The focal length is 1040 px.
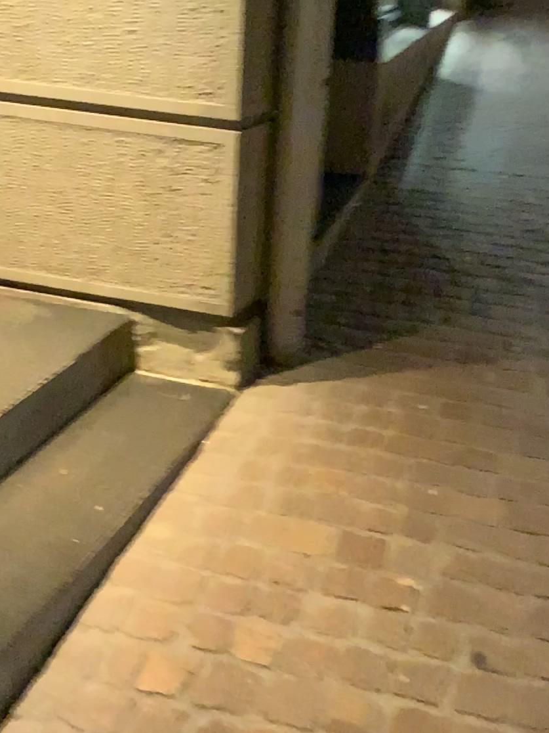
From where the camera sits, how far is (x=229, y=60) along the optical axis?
2.43 metres

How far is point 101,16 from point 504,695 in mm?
1739

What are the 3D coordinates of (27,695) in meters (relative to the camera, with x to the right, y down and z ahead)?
(-0.41, 0.55, 1.72)

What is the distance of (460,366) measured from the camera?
288 cm

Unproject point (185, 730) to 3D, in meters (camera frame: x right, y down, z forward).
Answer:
(-0.14, 0.59, 1.67)

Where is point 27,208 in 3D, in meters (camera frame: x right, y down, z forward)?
(-0.63, -0.40, 2.71)

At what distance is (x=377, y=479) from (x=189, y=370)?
2.01 ft

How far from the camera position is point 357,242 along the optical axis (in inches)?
145

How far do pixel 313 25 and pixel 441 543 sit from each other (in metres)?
1.38

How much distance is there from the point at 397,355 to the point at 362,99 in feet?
6.27

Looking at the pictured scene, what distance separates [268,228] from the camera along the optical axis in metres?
2.77

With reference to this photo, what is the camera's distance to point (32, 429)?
231 centimetres

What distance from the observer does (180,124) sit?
2499 mm

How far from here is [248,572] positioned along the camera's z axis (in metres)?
2.04

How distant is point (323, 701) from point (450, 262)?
6.95 feet

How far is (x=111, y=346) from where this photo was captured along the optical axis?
268 cm

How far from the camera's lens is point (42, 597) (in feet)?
6.07
